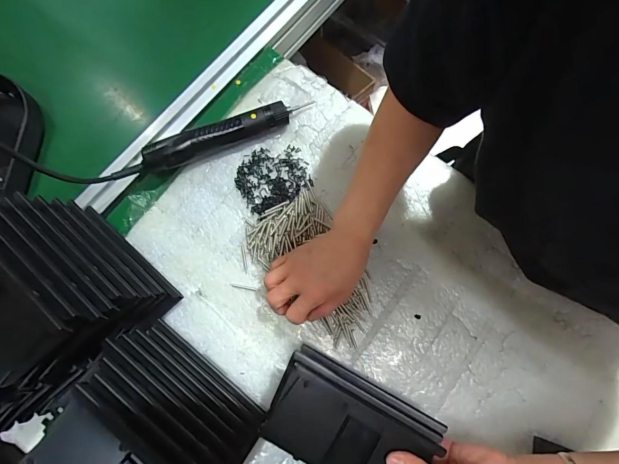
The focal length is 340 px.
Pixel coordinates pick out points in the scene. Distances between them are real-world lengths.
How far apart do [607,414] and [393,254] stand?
30.9cm

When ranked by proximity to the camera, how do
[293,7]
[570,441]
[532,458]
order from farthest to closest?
[293,7]
[570,441]
[532,458]

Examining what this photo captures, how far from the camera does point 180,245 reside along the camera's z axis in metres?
0.442

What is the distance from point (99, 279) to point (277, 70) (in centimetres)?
36.7

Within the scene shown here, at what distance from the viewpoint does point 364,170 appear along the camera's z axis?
1.168ft

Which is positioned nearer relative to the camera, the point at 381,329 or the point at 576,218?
the point at 576,218

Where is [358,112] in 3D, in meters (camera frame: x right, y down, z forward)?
(0.070, -0.172, 0.488)

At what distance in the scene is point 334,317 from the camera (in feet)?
1.390

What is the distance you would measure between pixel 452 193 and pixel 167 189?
38.7cm

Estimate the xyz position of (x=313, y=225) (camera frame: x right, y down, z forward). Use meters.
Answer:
(0.006, -0.009, 0.444)

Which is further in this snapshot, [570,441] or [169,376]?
[570,441]

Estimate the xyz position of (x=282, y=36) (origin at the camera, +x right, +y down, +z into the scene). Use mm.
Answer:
(-43, -313, 545)

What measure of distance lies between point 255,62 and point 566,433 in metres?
0.628

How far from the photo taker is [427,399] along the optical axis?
40.6 centimetres

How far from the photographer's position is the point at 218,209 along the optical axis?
45.4cm

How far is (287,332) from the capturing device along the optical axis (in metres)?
0.420

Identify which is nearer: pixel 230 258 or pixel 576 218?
pixel 576 218

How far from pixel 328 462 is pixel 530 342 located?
28.4cm

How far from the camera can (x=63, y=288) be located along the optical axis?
0.308 metres

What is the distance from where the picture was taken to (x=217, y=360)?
1.362ft

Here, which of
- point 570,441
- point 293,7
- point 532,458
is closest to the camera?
point 532,458

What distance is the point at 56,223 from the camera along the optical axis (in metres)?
0.374

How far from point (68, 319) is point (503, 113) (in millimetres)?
430
